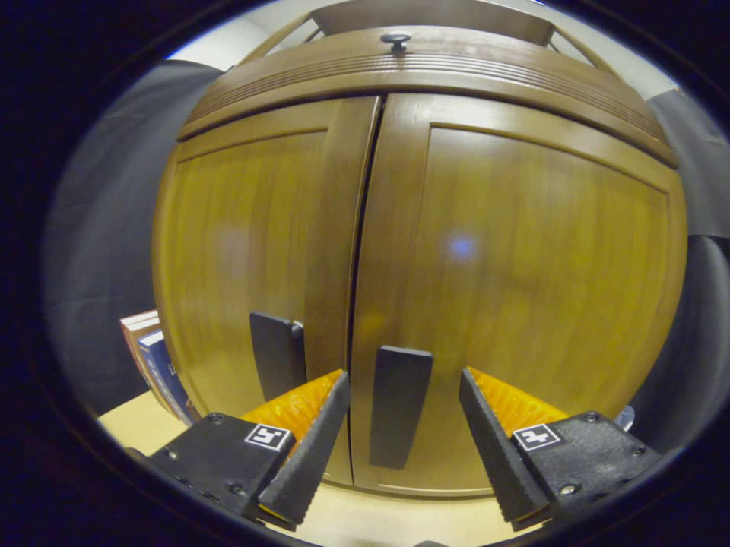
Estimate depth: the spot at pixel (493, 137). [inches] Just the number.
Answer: 4.4
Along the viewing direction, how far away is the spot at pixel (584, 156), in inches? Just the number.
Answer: 3.7
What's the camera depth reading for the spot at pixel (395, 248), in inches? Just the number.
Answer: 5.5
